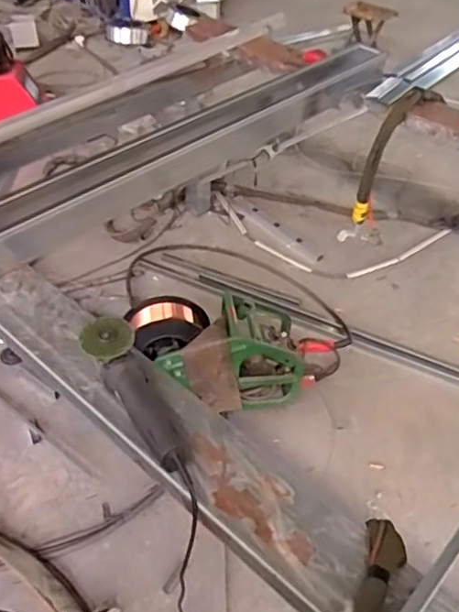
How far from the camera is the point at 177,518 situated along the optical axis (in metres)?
1.559

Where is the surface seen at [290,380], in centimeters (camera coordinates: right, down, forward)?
(17.5, 21.3, 174.4)

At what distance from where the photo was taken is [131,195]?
137.7cm

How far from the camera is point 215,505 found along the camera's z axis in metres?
0.927

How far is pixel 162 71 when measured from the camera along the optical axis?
192.0 cm

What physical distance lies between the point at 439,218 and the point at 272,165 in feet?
2.433

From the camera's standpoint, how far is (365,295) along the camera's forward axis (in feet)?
7.263

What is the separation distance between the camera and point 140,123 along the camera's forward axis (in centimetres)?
201.0

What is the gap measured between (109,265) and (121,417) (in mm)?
1283

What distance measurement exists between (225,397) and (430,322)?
2.794ft

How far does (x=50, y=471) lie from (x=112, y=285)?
75.1 cm

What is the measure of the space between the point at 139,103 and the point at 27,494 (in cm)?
120.8

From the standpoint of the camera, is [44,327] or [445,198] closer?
[44,327]

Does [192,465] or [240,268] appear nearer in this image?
[192,465]

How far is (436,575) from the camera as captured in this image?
0.773 metres

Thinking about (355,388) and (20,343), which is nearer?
(20,343)

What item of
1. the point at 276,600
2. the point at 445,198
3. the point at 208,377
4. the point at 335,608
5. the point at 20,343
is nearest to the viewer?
the point at 335,608

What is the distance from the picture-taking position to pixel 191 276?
87.78 inches

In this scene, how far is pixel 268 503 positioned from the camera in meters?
0.926

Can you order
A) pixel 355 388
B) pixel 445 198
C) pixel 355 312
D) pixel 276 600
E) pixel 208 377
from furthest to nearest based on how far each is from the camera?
pixel 445 198 → pixel 355 312 → pixel 355 388 → pixel 208 377 → pixel 276 600

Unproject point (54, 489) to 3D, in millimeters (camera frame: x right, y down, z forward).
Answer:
(-467, 490, 1623)

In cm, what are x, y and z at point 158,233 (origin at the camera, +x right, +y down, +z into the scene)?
(-26.9, -27.9, 233.4)

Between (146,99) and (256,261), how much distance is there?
734 mm
